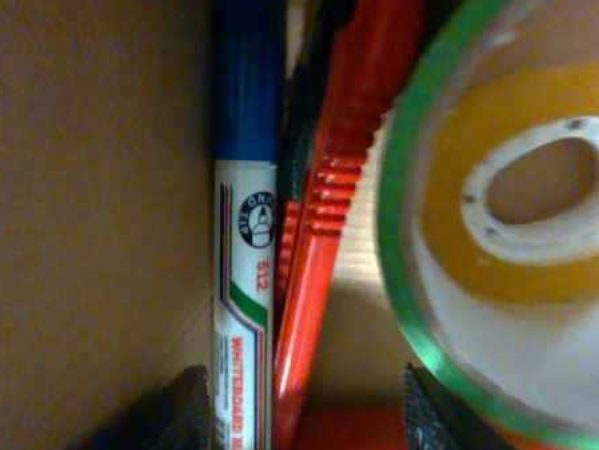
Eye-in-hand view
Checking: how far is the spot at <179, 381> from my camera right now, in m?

0.08 metres

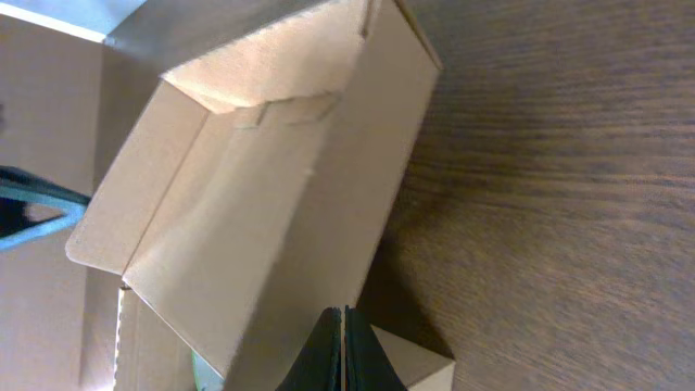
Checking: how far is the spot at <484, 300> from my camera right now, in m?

0.16 metres

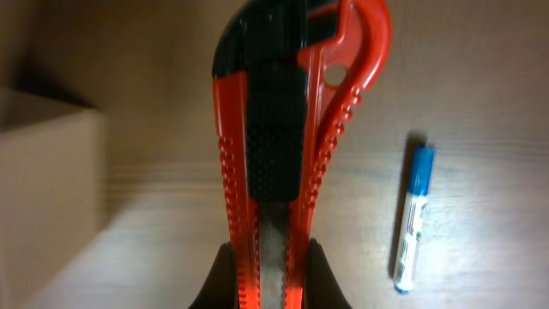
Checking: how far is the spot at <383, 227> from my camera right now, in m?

0.24 metres

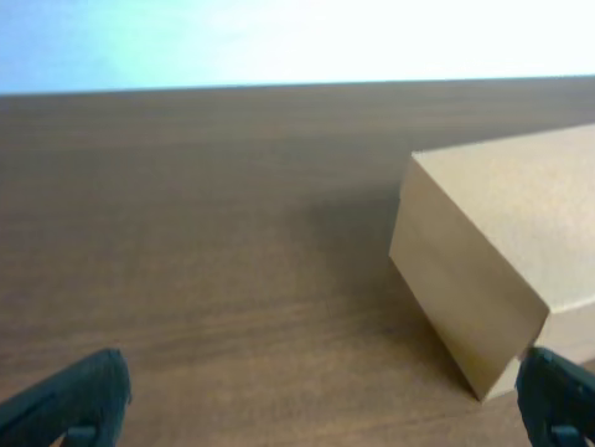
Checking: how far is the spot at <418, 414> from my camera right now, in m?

0.23 metres

